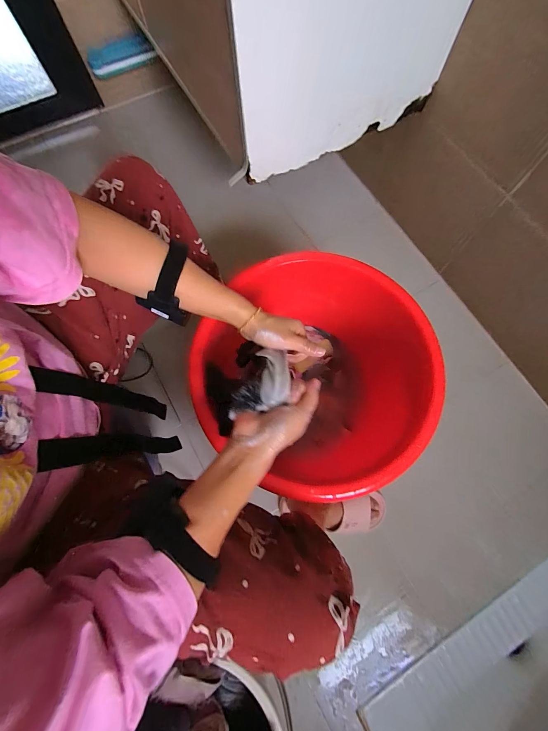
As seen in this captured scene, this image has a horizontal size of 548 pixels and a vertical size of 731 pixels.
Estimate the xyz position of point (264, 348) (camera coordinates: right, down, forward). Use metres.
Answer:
(-0.013, -0.023, 0.392)

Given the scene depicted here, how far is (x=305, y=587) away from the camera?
11.16 inches

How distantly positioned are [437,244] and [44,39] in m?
1.287

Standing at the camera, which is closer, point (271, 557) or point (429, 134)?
point (271, 557)

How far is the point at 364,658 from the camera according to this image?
636mm

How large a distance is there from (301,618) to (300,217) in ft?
3.757

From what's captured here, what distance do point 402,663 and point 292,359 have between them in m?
0.715

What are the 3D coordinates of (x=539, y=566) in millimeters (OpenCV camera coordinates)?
(601, 456, 668)

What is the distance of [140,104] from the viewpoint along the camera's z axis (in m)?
1.048

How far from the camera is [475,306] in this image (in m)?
0.816

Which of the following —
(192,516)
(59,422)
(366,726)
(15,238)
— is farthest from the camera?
(366,726)

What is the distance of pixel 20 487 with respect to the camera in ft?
0.792

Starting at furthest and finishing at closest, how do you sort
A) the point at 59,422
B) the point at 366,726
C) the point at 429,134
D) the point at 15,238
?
the point at 429,134 > the point at 366,726 > the point at 59,422 > the point at 15,238

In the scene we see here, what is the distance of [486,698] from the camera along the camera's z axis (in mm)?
717

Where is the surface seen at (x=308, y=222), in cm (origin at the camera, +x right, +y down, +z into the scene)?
(12.8, -53.0, 109.6)

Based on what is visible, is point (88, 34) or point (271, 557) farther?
point (88, 34)

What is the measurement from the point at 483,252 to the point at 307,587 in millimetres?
831

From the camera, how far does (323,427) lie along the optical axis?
0.631m

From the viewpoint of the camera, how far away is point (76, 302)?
426mm

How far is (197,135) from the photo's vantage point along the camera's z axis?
109.2 centimetres

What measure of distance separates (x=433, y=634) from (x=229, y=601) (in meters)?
0.669

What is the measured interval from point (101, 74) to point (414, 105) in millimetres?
1003

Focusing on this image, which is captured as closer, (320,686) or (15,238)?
(15,238)
